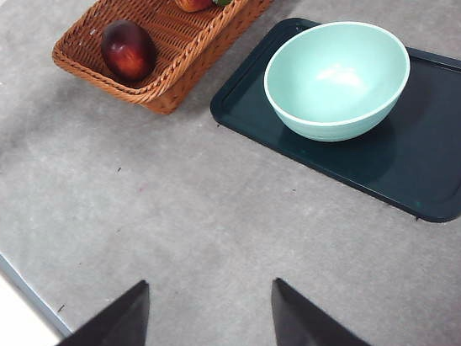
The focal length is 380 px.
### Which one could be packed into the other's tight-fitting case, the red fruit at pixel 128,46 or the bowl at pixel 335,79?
The red fruit

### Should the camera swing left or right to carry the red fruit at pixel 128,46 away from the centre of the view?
Right

